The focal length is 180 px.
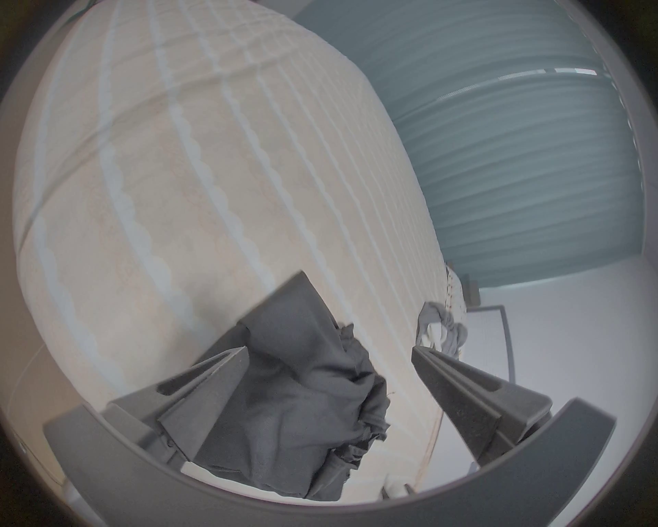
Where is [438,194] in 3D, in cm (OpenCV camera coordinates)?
(92.2, -58.2, 128.3)

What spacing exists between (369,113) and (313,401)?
866 mm

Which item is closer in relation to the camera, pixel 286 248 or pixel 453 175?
pixel 286 248

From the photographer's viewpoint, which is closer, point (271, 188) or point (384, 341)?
point (271, 188)

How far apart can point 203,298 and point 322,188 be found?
215mm

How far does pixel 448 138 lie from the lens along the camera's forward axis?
39.94 inches

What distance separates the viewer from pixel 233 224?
152mm

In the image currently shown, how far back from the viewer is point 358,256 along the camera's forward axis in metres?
0.302

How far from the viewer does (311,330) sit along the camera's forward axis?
0.550 ft

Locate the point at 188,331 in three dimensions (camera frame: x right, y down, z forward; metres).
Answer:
(-0.108, 0.052, 0.110)

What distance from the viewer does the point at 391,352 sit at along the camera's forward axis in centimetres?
34.8

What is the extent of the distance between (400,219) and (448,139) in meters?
1.174

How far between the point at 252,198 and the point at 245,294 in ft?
0.322

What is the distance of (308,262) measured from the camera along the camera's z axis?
0.215m

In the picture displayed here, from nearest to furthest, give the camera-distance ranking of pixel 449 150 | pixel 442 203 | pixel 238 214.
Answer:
1. pixel 238 214
2. pixel 449 150
3. pixel 442 203

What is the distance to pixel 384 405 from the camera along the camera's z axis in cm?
21.4

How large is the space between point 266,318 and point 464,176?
164.6cm

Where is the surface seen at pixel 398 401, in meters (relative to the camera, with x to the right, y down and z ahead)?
(0.176, 0.345, 0.358)

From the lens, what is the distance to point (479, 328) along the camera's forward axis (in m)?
1.069

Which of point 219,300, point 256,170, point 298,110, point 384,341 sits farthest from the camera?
point 384,341

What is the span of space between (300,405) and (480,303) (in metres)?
1.834

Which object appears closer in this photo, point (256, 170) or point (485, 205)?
point (256, 170)

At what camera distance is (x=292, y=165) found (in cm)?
21.8
